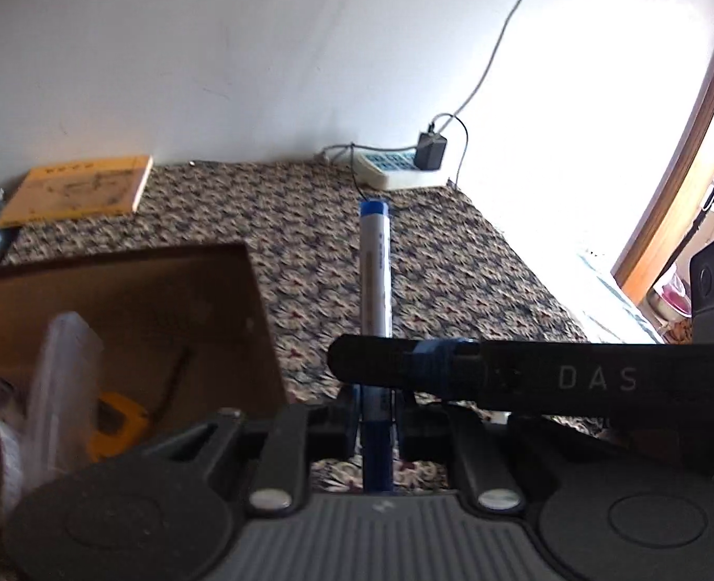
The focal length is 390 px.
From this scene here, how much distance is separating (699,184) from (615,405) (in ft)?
5.299

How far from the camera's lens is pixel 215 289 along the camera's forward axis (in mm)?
298

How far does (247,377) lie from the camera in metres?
0.318

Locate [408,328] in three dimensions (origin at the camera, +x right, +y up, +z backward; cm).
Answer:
(5.4, -4.0, -40.7)

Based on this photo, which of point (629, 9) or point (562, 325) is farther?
point (629, 9)

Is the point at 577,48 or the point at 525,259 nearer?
the point at 525,259

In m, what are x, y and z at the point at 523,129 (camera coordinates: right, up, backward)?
(0.373, 0.370, -0.779)

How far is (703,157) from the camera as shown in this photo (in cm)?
92.2

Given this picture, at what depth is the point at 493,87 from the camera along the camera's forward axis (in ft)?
2.270

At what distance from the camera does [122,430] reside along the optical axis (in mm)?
234

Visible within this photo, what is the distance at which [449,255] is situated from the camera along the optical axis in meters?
0.530

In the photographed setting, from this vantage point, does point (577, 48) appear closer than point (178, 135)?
No

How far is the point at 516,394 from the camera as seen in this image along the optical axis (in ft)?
0.242

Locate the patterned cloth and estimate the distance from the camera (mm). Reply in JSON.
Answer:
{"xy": [453, 267], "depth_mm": 511}

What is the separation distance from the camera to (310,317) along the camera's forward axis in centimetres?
39.3

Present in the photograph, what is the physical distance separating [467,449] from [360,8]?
676 mm

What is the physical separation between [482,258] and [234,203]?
37.0cm

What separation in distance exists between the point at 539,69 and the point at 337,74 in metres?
0.448
